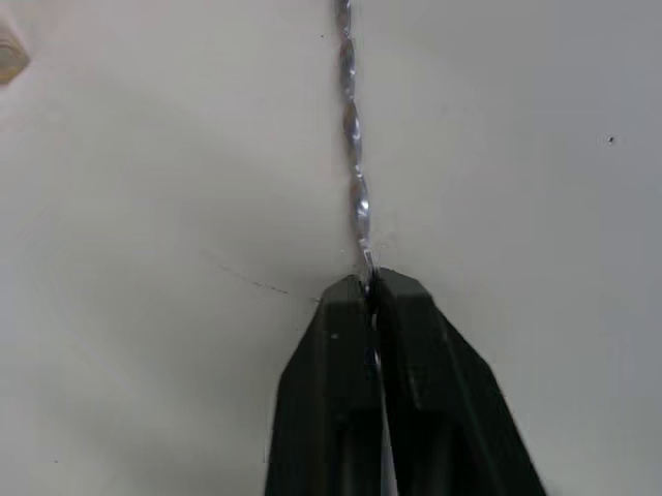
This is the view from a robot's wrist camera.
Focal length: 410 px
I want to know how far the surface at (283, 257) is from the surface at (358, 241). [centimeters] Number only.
2
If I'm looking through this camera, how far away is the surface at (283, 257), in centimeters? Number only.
10
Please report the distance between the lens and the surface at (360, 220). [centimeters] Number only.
10
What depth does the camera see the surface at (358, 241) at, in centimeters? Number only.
10
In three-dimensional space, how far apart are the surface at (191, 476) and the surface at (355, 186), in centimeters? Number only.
8
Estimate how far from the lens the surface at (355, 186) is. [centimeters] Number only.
11
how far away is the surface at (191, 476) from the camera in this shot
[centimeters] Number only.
9
